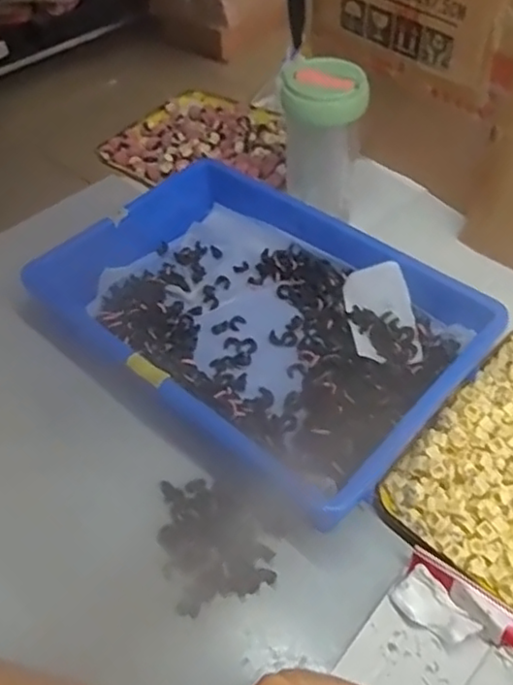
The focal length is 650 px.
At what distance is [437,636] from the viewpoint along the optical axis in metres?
0.43

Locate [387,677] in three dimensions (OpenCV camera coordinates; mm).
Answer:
(83, 212, 413)

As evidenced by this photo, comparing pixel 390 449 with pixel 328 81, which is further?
pixel 328 81

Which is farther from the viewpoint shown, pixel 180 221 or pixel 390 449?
pixel 180 221

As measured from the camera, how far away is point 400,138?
1026mm

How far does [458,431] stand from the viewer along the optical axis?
0.51 metres

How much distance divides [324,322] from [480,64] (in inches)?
10.82

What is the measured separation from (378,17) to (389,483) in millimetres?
461

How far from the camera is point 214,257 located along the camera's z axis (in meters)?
0.68

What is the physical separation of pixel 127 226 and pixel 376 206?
27.9 centimetres

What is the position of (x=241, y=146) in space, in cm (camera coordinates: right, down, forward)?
(-1.8, -24.4, 80.0)

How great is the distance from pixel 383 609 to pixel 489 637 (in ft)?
0.23

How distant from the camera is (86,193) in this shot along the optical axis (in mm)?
763

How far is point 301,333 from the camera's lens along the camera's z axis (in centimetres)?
60.3

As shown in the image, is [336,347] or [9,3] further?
[9,3]

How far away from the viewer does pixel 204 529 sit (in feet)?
1.58

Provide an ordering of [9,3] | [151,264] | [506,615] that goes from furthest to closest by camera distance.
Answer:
[9,3] > [151,264] > [506,615]

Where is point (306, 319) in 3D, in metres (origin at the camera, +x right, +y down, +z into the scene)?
(0.048, -0.022, 0.611)

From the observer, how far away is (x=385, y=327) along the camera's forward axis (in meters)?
0.57

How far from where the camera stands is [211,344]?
596 millimetres

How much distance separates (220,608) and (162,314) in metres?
0.27

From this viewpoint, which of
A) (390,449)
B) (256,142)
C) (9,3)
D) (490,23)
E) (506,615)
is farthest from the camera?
(9,3)

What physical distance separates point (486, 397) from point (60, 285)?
0.39 meters
